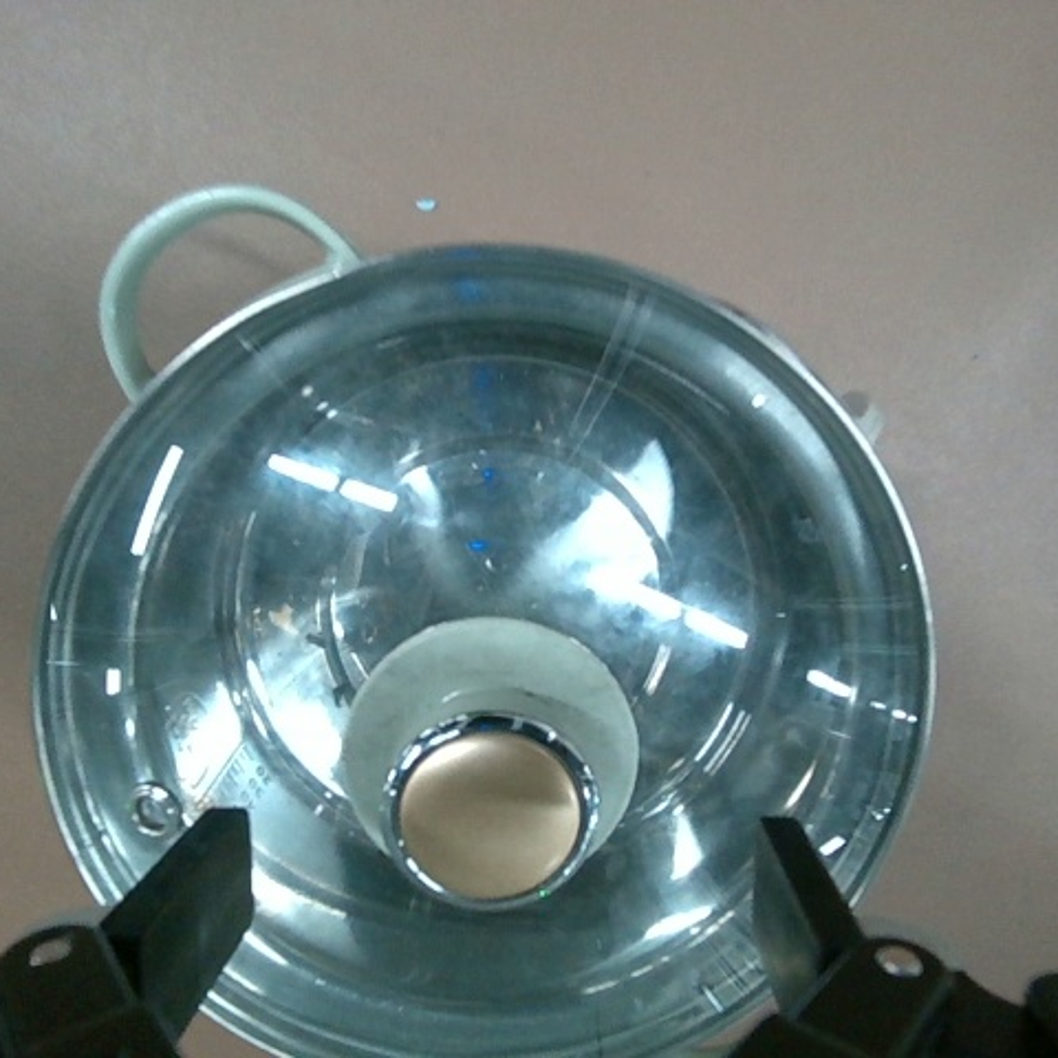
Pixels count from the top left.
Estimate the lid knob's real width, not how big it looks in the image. 3.6cm.
